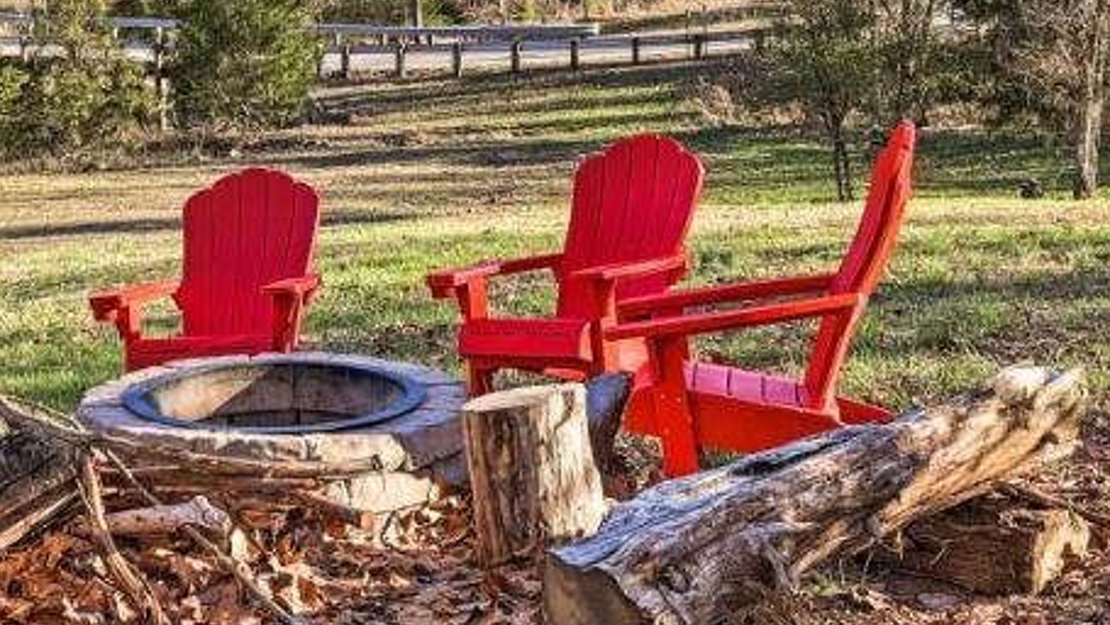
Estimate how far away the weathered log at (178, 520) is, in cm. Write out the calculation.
Edges: (108, 514), (233, 526)
True span ≈ 34.5 cm
Apparent span = √((233 − 108)² + (526 − 514)²) = 126 px
Focal length ≈ 1560 px
Depth = focal length × true span ÷ apparent span = 1560 × 34.5 ÷ 126 = 427.1 cm
